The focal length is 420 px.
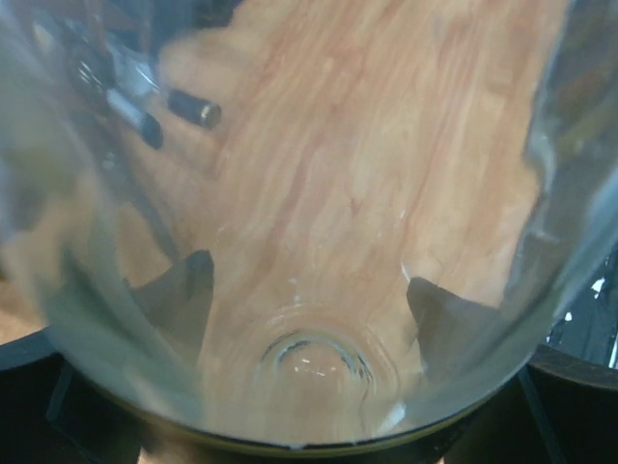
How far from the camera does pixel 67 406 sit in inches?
3.11

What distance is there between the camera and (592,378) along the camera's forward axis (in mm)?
70

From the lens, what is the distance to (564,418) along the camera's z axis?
66mm

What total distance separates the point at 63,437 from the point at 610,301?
456mm

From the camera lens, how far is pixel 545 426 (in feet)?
0.232

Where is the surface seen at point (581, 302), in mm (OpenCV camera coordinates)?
(255, 65, 395)

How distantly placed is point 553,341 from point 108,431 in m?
0.397

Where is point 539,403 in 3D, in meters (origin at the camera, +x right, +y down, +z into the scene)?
(0.040, 0.030, 0.072)

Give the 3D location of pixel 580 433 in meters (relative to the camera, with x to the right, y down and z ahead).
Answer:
(0.040, 0.030, 0.062)

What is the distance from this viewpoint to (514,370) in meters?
0.082

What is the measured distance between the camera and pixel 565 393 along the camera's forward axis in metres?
0.066

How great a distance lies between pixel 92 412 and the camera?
0.089 m

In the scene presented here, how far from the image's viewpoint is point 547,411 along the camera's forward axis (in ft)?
0.229

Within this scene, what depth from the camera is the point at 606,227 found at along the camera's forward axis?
0.415m
